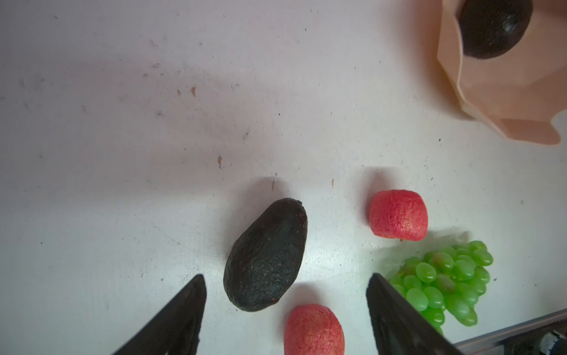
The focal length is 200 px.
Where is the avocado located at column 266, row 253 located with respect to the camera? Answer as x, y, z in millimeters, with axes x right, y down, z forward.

(-14, 56, 152)

